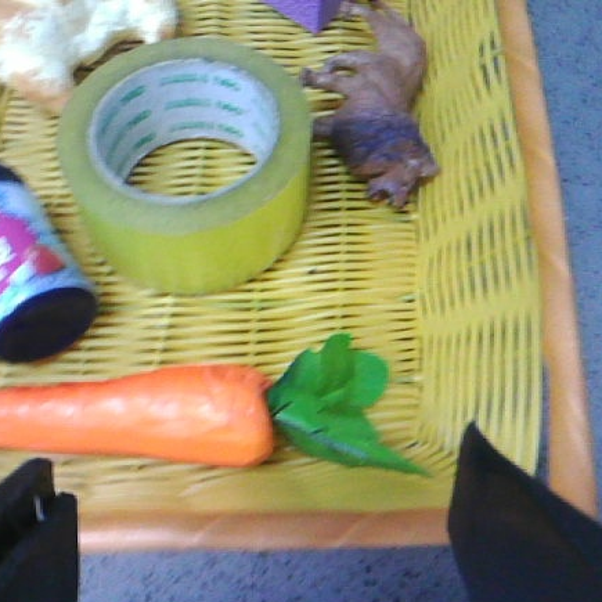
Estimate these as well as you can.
Prompt: If the tape's image x-coordinate (increasing rightward) were mistakenly reported using the brown toy animal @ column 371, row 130's, would the value be too small or too large?
Response: Too large.

Prompt: Wedging a spacer between the tape and the brown toy animal, should it be placed just left or right of the brown toy animal in the image?
Response: Left.

